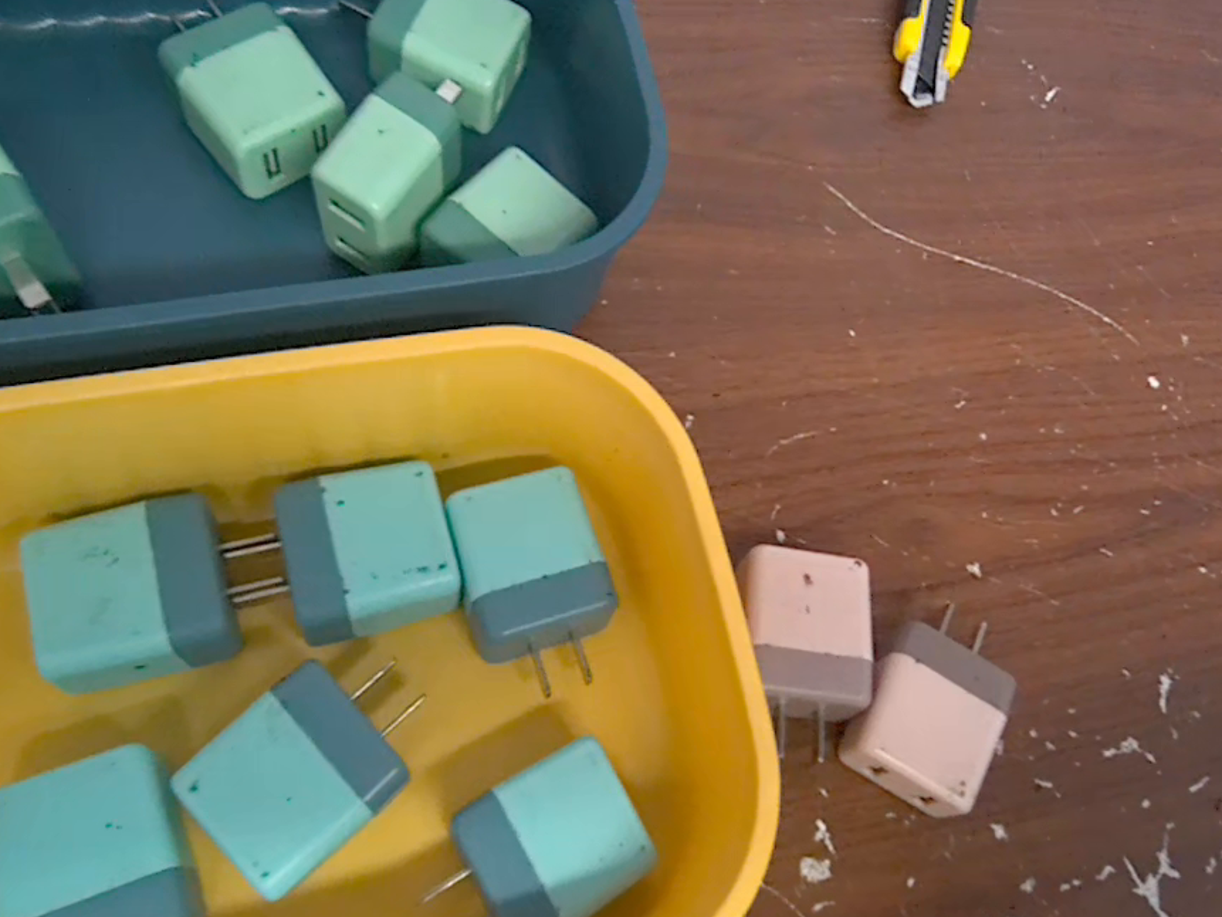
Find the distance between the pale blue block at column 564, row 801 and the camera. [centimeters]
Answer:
About 26 cm from the camera.
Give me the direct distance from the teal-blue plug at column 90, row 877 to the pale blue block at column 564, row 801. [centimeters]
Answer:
~12 cm
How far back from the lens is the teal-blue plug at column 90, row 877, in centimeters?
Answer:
Approximately 23 cm.
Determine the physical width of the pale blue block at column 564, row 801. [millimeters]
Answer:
That'd be about 30 mm.
